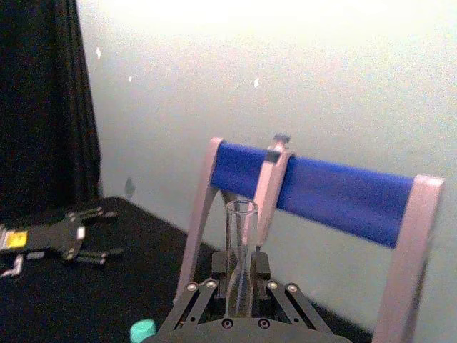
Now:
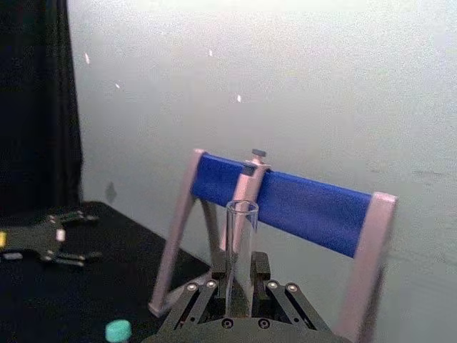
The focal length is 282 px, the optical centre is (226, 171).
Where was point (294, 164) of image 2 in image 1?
[319, 149]
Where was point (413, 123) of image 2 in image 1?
out of view
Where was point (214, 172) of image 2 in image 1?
[234, 161]
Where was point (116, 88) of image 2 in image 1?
[130, 82]
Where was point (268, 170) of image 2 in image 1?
[292, 156]
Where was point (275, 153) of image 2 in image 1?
[301, 136]
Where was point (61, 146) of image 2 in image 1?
[79, 144]
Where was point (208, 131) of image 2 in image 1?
[224, 119]
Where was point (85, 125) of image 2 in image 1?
[101, 121]
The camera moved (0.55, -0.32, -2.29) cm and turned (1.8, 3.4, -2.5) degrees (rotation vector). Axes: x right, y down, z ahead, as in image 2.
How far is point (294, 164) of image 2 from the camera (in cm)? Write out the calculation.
Same point in image 1: (319, 149)
Lens distortion: small
Corrected for the turn = (319, 149) rotated by (-1.8, -3.4, 2.5) degrees = (301, 162)
Shift in x = 301 - 294 = 7 px, too small to triangulate
Estimated depth ≈ 45.9 cm
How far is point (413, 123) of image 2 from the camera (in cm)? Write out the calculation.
Same point in image 1: out of view, so can't triangulate
Estimated depth ≈ 34.6 cm
